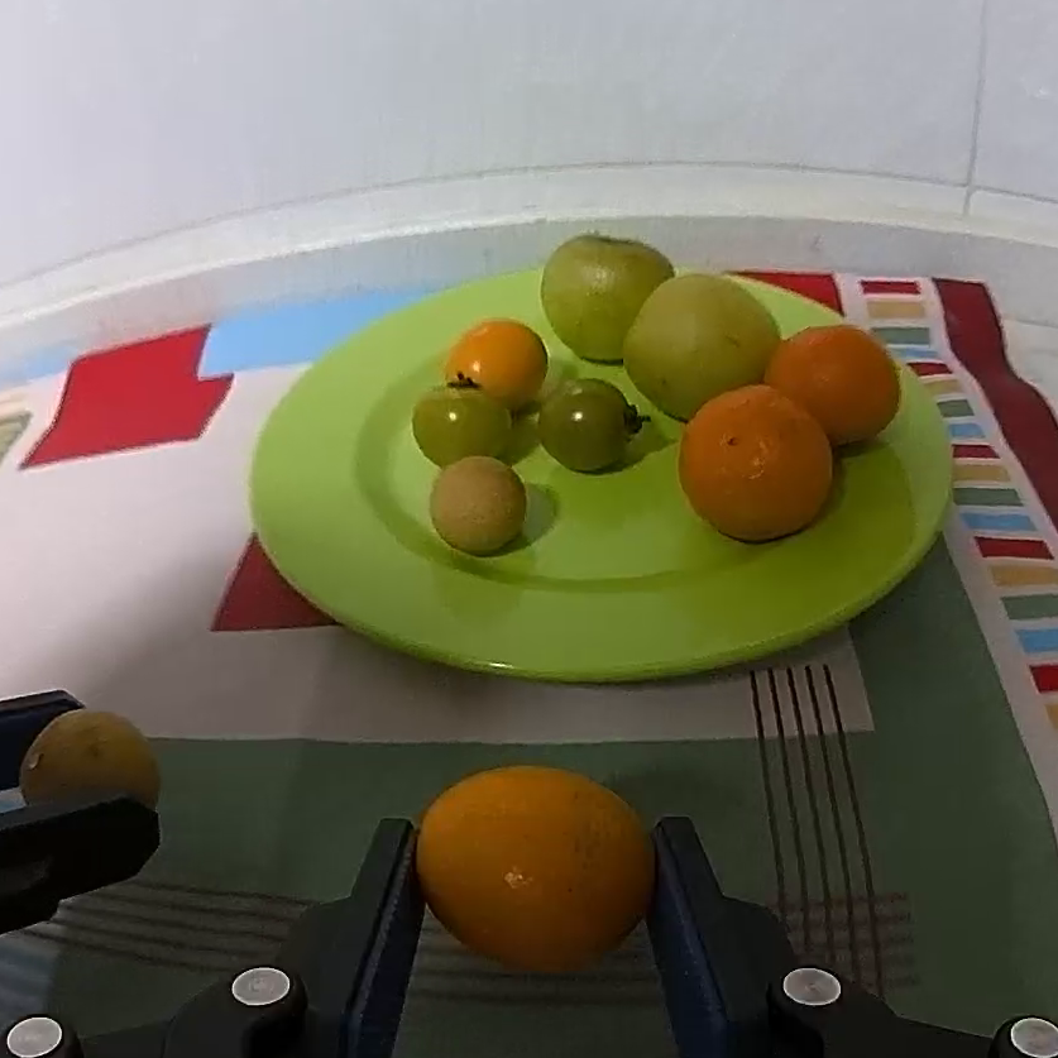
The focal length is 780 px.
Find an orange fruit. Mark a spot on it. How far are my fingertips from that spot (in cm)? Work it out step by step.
Where the fingertips would meet: at (540, 842), depth ≈ 12.9 cm
Orange fruit: at (539, 867), depth ≈ 10.0 cm
Ahead = object depth − fingertip depth = 10.0 − 12.9 = -2.9 cm
Right of the fingertips ≈ 0.0 cm
Down from the fingertips ≈ -0.5 cm
Distance = √(ahead² + right² + down²) = √((-2.9)² + 0.0² + (-0.5)²) = 2.9 cm
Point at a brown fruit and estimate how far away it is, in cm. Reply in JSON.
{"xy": [90, 760], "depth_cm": 12.1}
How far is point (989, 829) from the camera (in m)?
0.147
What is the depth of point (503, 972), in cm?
14.1
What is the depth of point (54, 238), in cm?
31.3
